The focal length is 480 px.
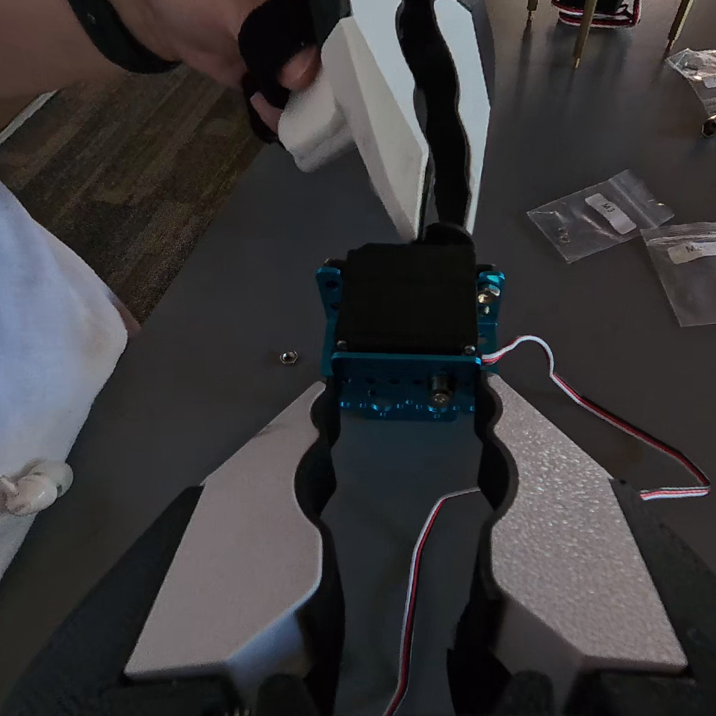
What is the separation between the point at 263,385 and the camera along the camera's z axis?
0.681ft

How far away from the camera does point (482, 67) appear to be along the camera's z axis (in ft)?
0.660

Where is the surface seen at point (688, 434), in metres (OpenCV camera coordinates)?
(0.130, 0.031, 0.171)

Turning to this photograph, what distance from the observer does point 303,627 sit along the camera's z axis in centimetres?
6.6

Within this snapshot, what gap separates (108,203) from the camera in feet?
6.676

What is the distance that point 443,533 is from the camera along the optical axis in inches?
6.34

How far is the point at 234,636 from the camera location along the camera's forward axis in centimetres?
6.4

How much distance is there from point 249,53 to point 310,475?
16.7cm

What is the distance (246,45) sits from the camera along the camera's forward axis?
0.643ft

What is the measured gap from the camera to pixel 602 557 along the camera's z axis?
0.227ft

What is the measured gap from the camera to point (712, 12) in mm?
360

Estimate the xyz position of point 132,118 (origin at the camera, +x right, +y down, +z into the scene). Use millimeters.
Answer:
(-947, -995, 2383)

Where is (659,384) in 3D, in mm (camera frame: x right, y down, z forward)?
(125, 12, 186)

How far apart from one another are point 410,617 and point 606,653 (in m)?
0.099
